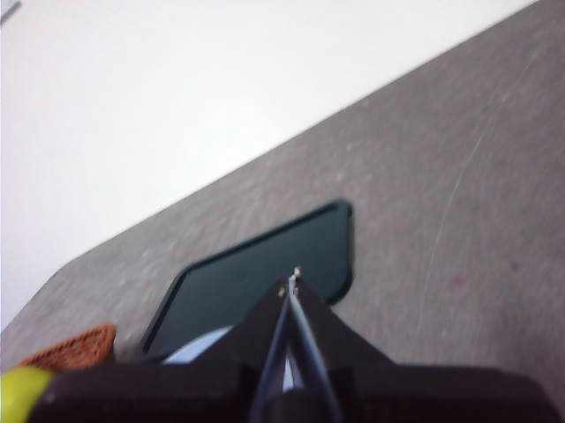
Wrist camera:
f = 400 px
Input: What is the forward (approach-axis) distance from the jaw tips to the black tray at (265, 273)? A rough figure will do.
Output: 27 cm
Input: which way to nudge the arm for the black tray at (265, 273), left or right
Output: left
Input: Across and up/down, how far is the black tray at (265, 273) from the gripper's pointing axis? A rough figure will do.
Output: left: 3 cm, then down: 15 cm
